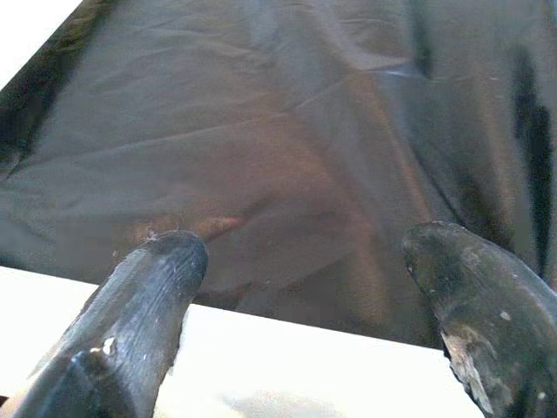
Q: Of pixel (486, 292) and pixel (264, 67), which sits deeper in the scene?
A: pixel (264, 67)
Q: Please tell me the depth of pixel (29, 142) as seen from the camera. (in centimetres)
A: ~18.2 centimeters
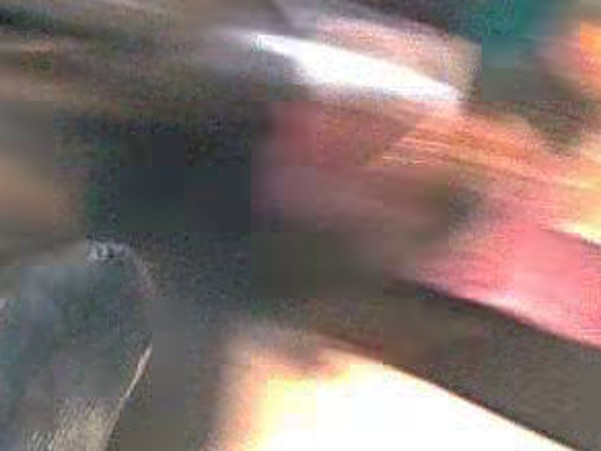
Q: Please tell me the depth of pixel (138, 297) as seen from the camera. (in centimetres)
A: ~10.0 centimeters
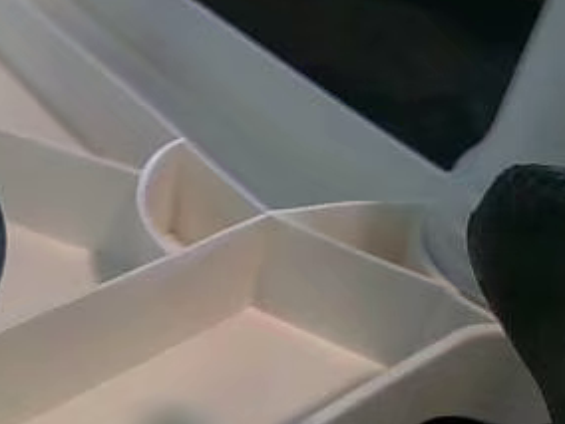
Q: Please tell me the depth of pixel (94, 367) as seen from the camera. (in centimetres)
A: ~18.6 centimeters
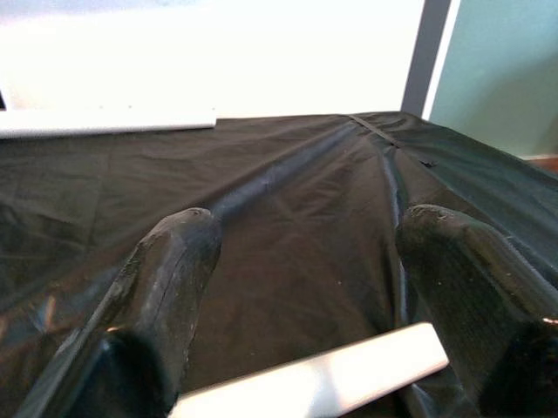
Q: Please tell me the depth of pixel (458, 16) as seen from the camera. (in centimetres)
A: ~85.3 centimeters
